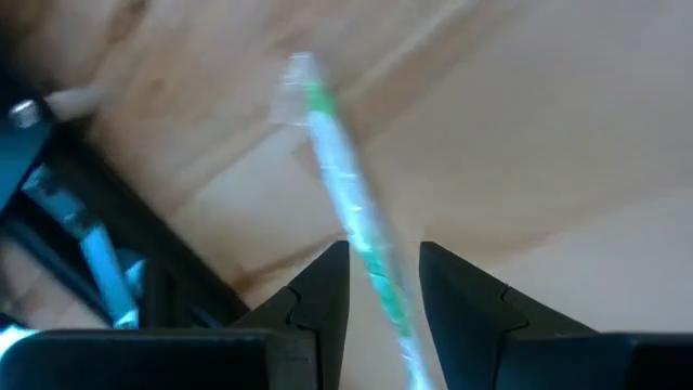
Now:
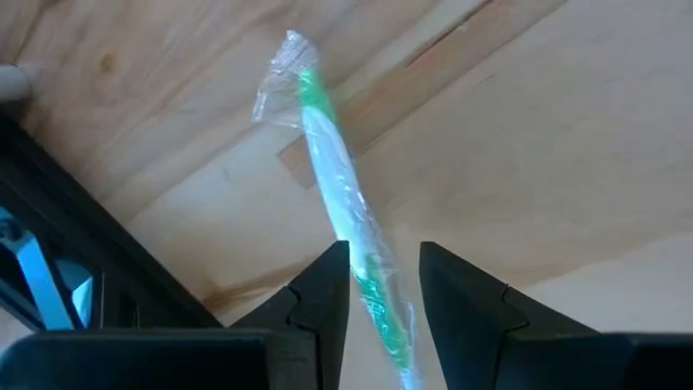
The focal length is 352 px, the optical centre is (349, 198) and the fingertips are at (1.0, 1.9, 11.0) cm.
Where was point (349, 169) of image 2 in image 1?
[352, 163]
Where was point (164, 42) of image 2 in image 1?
[201, 66]
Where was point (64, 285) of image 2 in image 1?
[123, 268]
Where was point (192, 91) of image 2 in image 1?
[222, 104]
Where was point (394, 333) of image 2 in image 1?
[397, 302]
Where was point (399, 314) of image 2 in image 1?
[402, 285]
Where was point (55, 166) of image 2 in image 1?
[113, 171]
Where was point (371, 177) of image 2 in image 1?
[374, 161]
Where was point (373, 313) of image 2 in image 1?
[377, 285]
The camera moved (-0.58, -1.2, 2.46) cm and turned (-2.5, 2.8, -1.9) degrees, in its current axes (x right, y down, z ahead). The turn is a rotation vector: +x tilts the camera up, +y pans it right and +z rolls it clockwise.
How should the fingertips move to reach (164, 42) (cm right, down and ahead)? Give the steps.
Same point in image 1: (201, 66)
Lens distortion: small, but the point shifts too little to triangulate reliably
Estimated depth ≈ 11.2 cm
Right of the camera = (x − centre x) × depth / focal length = (164 − 349) × 11.2 / 352 = -5.9 cm
Down from the camera = (y − centre y) × depth / focal length = (42 − 198) × 11.2 / 352 = -5.0 cm
Offset = (right, down, depth) − fingertips = (-5.9, -5.0, 11.2) − (1.0, 1.9, 11.0) = (-6.9, -6.9, 0.2) cm
Between the fingers? no
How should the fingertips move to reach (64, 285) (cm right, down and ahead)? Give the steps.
Same point in image 1: (123, 268)
Lens distortion: small
Without the rotation = (123, 268) rotated by (2.5, -2.8, 1.9) degrees = (98, 246)
Shift in y = 246 − 285 = -39 px
Pixels from centre = 246 − 198 = 48 px
Depth = (focal length × move down − pixels from centre × move ahead) / shift = (352 × (-1.2) − 48 × 2.46) / (-39) = (-422.4 − 118.08) / (-39) = -540.48 / (-39) = 13.9 cm
Right of the camera ≈ -11.4 cm
Down from the camera ≈ 3.5 cm
Offset = (right, down, depth) − fingertips = (-11.4, 3.5, 13.9) − (1.0, 1.9, 11.0) = (-12.4, 1.6, 2.9) cm
Between the fingers? no
